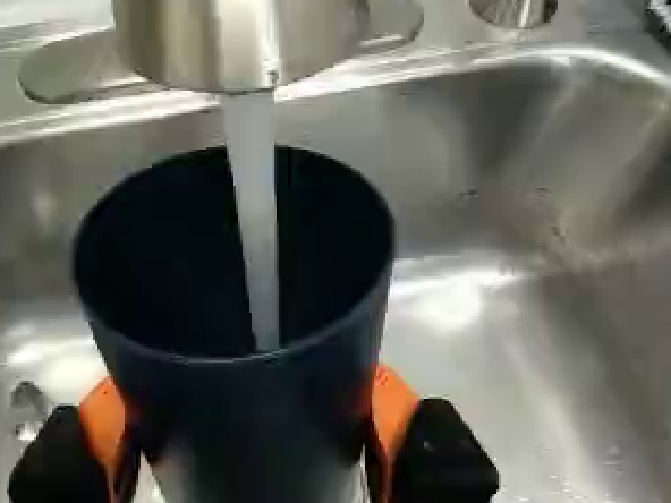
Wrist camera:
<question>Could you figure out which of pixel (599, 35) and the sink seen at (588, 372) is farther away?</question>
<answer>the sink seen at (588, 372)</answer>
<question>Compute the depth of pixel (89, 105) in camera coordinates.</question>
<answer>12.6 inches.</answer>
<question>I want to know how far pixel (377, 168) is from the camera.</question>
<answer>Pixel (377, 168) sits about 15.9 inches away.</answer>
